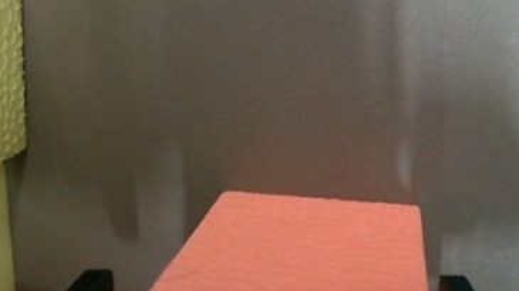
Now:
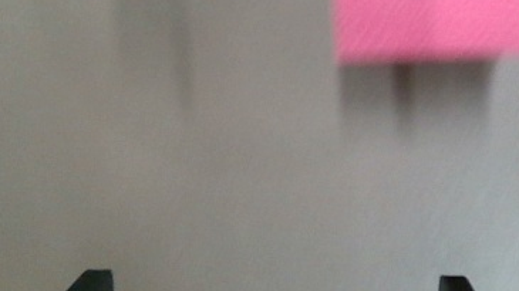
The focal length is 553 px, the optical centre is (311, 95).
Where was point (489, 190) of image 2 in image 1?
out of view
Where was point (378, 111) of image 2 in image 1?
out of view
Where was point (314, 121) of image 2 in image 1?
out of view
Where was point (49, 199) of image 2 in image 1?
out of view
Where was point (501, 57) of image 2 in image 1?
out of view
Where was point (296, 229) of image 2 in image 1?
out of view
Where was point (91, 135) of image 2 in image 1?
out of view
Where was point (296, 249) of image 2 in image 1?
out of view
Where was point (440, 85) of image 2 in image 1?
out of view
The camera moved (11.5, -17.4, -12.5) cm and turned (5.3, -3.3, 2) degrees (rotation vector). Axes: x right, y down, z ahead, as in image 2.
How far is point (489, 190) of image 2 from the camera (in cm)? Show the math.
In image 1: out of view, so can't triangulate
Depth by eye ~ 23.3 cm
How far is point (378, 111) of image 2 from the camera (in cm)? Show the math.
In image 1: out of view, so can't triangulate
Depth by eye ~ 23.8 cm
